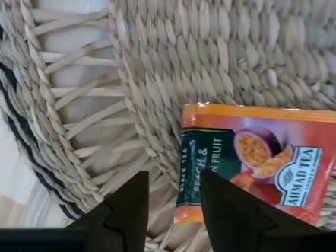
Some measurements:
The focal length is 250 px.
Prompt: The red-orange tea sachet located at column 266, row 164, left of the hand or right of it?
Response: right

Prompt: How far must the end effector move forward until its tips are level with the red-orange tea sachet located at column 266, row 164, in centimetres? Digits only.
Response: 0.6

